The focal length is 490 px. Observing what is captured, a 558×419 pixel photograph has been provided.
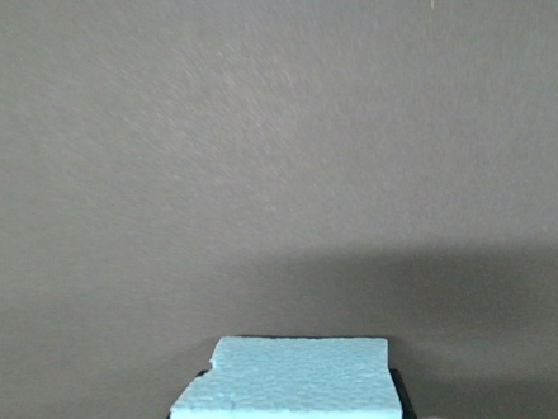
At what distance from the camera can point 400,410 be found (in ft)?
0.377

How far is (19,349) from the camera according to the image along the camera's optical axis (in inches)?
7.51

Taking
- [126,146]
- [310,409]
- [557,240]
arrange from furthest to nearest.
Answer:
[126,146] > [557,240] > [310,409]

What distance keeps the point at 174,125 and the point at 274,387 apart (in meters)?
0.099

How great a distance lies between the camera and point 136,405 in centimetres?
18.4

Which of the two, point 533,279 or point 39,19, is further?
point 39,19

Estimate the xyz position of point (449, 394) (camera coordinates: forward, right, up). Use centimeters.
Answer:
(16.8, 6.1, -6.6)

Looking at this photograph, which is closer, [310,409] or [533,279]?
[310,409]

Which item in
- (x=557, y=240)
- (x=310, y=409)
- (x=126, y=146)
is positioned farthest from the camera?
(x=126, y=146)

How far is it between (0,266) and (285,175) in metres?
0.111

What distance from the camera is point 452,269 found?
0.549 feet

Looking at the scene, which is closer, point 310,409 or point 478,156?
point 310,409

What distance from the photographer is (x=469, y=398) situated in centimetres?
16.7

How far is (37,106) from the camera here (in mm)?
188

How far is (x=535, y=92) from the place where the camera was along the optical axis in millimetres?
163

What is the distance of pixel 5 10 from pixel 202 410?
0.525 feet

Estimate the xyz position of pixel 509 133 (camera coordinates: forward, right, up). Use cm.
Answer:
(16.4, 8.0, 2.6)

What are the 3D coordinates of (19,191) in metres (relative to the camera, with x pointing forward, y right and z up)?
(0.190, -0.094, 0.006)

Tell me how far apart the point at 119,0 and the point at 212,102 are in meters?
0.049

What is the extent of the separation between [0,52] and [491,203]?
184mm

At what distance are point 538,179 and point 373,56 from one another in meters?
0.072

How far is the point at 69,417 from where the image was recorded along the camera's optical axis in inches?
7.41

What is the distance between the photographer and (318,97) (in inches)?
6.83
